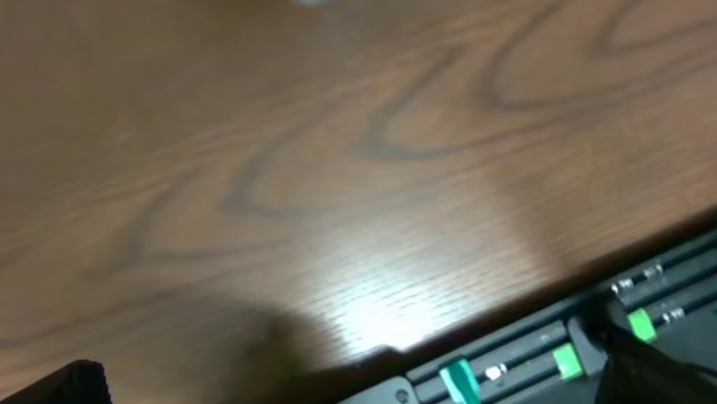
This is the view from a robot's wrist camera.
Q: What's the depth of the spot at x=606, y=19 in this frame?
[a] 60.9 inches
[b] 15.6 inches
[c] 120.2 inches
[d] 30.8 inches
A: b
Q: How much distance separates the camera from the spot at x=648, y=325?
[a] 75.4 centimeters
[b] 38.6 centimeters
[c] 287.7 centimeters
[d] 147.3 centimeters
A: b
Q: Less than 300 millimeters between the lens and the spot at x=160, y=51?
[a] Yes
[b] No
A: b
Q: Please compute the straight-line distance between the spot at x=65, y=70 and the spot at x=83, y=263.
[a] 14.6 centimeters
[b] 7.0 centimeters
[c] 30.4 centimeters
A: a
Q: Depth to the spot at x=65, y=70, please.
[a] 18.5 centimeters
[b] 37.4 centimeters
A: b
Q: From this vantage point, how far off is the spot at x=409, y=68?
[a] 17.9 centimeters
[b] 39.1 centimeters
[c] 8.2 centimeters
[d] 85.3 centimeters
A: b
